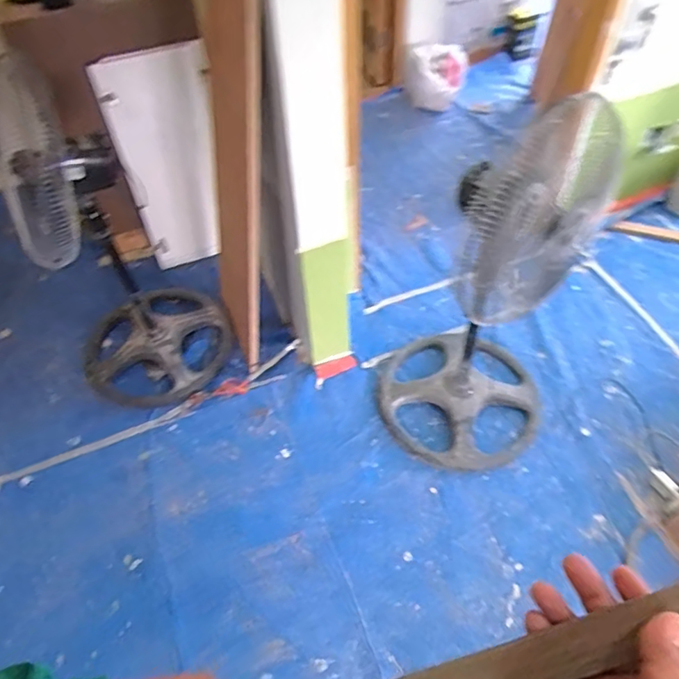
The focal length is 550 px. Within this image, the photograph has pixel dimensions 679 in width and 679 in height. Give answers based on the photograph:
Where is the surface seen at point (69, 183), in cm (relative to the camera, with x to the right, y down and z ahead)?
(-65.9, -38.1, 131.8)

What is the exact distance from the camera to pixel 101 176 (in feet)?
4.39

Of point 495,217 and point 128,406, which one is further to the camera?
point 128,406

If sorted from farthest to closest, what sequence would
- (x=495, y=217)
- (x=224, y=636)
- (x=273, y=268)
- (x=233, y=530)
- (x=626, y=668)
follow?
1. (x=273, y=268)
2. (x=233, y=530)
3. (x=224, y=636)
4. (x=495, y=217)
5. (x=626, y=668)

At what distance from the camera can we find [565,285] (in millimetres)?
1992

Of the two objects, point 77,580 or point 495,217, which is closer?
point 495,217

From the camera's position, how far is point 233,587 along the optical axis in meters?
1.38

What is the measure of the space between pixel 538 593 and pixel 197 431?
1403 mm

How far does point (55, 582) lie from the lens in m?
1.42

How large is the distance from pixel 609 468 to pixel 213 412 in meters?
1.16

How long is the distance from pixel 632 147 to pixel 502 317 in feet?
4.19

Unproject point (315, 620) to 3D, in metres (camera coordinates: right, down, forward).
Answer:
(-0.059, 0.685, 1.344)

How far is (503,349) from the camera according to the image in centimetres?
175.4

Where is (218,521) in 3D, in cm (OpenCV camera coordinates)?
(-32.6, 49.1, 148.0)

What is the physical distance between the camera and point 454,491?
1.52m

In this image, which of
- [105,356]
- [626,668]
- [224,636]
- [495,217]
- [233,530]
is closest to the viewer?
[626,668]

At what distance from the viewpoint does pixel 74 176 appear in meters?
1.31

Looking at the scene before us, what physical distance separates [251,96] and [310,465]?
38.70 inches

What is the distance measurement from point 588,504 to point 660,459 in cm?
25.1

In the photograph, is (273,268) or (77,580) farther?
(273,268)

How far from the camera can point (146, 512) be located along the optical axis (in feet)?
4.98

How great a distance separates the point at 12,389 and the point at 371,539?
130.6 cm

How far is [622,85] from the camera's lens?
5.990 ft
